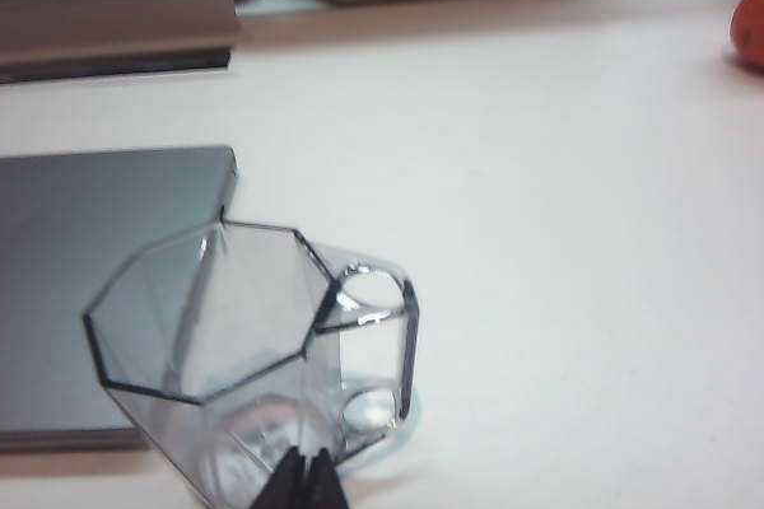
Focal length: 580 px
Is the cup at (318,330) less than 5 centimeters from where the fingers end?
nope
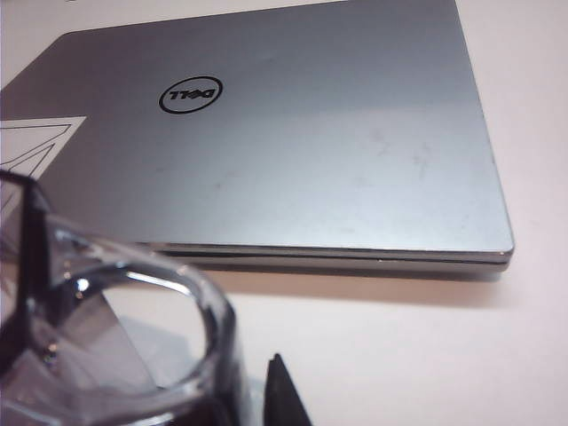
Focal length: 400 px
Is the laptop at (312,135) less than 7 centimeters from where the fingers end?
nope
